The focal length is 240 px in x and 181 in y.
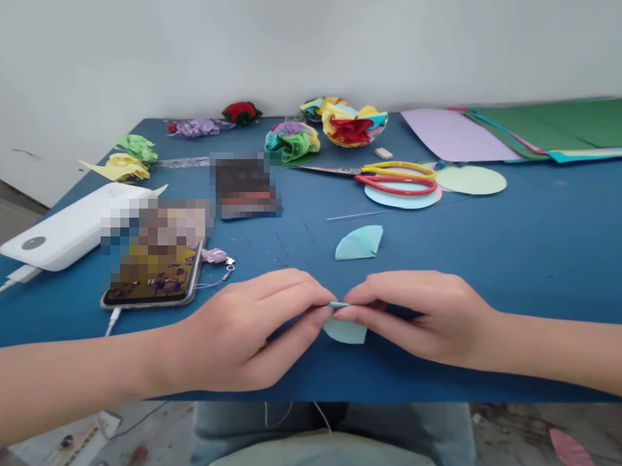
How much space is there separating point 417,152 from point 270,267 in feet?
1.10

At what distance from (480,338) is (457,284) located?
0.133 ft

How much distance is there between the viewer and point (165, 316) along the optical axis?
196mm

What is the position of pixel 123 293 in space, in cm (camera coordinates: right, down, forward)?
(-16.7, 7.2, 20.1)

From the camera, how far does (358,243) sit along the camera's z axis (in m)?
0.24

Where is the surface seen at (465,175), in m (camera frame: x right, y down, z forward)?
(0.213, -0.106, 0.344)

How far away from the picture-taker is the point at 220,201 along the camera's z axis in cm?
30.2

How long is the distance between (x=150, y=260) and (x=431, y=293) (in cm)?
24.3

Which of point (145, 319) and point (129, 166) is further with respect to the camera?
point (129, 166)

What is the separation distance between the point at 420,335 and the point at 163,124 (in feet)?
2.12

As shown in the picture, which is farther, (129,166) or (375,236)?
(129,166)

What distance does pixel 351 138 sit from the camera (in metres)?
0.36

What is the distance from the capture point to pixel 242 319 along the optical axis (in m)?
0.12

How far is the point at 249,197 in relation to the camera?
12.08 inches

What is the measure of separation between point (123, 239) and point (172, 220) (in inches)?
2.26

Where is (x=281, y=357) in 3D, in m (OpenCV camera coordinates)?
(-0.017, 0.091, 0.128)

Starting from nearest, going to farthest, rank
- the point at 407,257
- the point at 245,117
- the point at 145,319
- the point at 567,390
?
the point at 567,390, the point at 145,319, the point at 407,257, the point at 245,117

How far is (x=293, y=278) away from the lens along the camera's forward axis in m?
0.15

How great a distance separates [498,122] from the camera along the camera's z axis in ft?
1.46

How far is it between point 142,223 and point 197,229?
7.2 cm

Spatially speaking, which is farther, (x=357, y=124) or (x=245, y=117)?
(x=245, y=117)

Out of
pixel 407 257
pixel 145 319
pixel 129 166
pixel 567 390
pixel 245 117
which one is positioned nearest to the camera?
pixel 567 390

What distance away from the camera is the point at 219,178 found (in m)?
0.34
